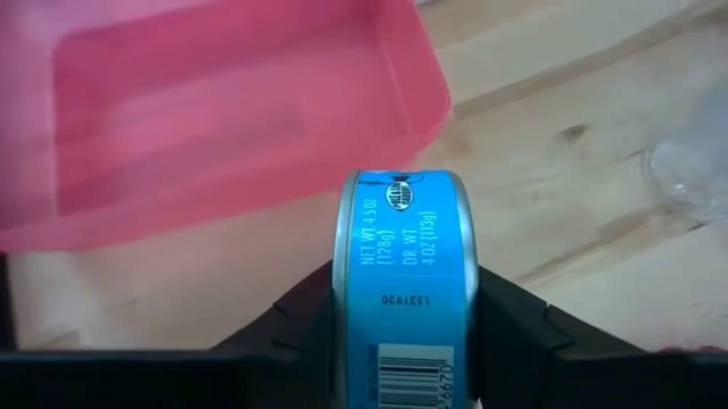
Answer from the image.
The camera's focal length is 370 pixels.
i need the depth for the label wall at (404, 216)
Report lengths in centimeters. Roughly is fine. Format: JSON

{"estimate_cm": 9}

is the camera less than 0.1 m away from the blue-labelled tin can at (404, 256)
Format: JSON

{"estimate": true}

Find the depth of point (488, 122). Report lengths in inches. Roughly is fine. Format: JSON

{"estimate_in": 10}

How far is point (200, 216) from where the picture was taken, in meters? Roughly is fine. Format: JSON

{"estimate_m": 0.23}

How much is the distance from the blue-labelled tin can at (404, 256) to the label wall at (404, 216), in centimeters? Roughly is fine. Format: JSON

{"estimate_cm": 1}

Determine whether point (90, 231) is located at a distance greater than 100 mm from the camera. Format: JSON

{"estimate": true}

